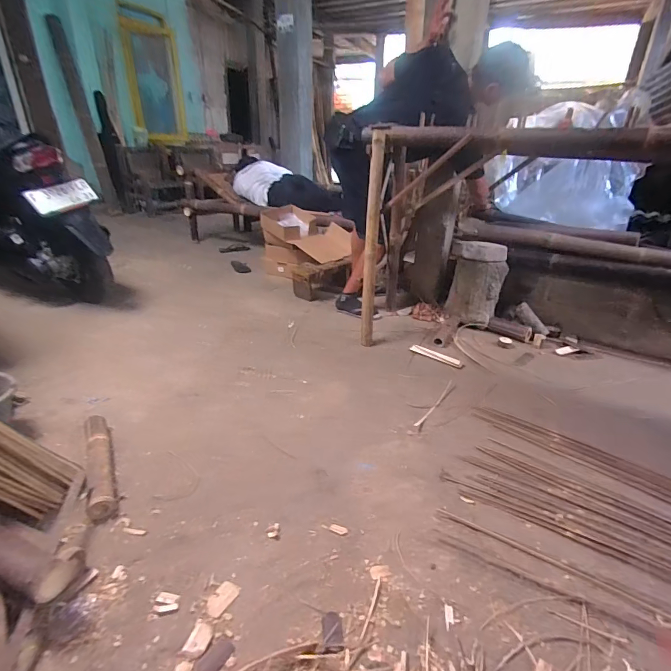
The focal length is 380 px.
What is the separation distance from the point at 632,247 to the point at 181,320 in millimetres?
2163

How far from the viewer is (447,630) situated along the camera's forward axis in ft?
2.415

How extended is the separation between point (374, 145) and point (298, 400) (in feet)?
3.363

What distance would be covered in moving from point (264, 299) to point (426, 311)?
96.8 cm

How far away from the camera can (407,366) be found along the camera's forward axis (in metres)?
1.623

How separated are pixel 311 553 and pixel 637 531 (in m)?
0.809

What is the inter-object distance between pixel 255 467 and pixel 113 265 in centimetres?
210.1

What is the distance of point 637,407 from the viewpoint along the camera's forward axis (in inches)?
52.60

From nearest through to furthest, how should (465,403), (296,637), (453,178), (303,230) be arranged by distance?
(296,637)
(465,403)
(453,178)
(303,230)

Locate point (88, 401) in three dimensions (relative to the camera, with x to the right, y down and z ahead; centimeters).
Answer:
(-87.5, 23.5, 135.2)

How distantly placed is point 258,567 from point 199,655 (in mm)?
182

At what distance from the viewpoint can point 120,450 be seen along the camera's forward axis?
111.6 centimetres

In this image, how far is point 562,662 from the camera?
0.696 meters

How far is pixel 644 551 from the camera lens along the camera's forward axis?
35.49 inches

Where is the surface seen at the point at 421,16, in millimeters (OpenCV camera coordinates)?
(437, -1609, 1928)

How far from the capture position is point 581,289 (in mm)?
1852

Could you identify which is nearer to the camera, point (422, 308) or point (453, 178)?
point (453, 178)

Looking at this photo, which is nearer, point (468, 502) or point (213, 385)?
point (468, 502)

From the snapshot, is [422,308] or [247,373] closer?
[247,373]

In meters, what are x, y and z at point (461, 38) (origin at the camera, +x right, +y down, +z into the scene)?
(0.555, -1.308, 1.681)

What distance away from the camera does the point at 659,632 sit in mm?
734

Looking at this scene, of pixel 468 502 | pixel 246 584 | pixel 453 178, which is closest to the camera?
pixel 246 584

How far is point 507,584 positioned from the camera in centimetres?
81.6
